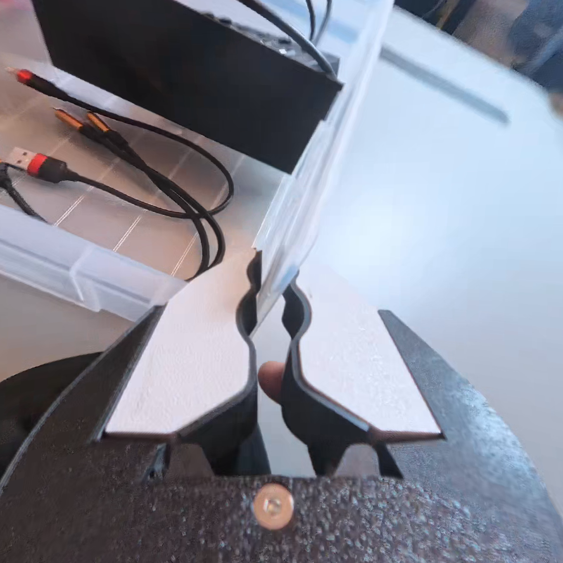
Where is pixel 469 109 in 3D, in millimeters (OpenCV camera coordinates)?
(240, -225, 429)

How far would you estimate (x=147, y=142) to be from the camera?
0.761ft

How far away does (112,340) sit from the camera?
0.552 feet

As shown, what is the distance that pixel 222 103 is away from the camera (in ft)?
0.650

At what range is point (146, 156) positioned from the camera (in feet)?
0.743

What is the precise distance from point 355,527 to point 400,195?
29.4 cm

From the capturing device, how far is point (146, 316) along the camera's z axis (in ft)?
0.299

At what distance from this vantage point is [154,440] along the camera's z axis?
0.063 m

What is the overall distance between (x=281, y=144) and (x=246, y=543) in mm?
206

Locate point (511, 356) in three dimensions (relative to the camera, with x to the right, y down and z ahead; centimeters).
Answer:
(17.1, 5.5, 25.6)

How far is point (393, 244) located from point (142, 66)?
21.2 cm

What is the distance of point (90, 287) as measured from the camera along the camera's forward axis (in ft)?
0.456

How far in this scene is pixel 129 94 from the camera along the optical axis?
20.9 centimetres

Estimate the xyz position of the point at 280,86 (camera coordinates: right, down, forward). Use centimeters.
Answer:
(-0.1, -10.9, 18.0)

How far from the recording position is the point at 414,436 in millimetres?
65

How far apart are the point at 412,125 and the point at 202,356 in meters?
0.378

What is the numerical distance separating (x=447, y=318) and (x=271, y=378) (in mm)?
153
